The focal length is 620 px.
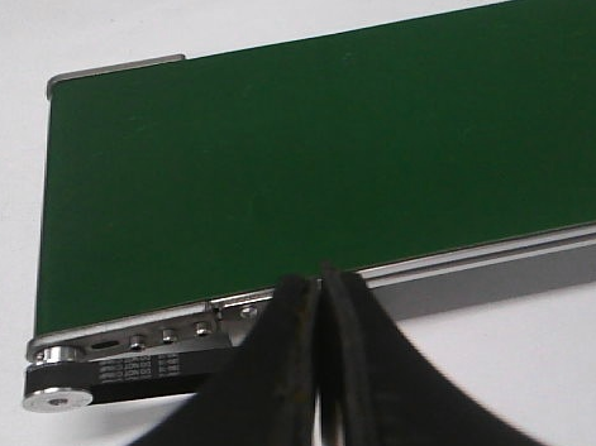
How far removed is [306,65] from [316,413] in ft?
0.852

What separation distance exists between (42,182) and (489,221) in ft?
0.918

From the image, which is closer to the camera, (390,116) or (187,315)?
(187,315)

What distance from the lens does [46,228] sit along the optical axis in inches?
12.07

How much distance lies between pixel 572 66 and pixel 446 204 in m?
0.114

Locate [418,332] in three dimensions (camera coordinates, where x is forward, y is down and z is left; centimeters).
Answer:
(33.7, 5.9, -6.4)

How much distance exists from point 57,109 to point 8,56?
0.162m

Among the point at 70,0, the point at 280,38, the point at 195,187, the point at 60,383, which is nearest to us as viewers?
the point at 60,383

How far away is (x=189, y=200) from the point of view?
30.7cm

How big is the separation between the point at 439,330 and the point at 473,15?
181 millimetres

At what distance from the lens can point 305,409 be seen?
0.079 meters

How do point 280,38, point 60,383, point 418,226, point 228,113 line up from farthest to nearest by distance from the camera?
1. point 280,38
2. point 228,113
3. point 418,226
4. point 60,383

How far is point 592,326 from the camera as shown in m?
0.329

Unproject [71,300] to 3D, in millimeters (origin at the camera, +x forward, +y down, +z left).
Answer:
(285, 34, 101)

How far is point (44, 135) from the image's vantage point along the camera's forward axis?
0.424 meters

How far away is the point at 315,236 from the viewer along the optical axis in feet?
0.955

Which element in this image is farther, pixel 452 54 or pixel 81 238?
pixel 452 54

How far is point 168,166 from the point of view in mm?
318

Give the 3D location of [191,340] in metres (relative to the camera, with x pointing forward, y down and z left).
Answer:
(0.292, 0.054, 0.049)

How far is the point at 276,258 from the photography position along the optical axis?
287 millimetres

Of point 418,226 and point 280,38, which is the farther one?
point 280,38

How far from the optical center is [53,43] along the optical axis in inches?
18.49

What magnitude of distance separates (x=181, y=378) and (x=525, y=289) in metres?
0.189
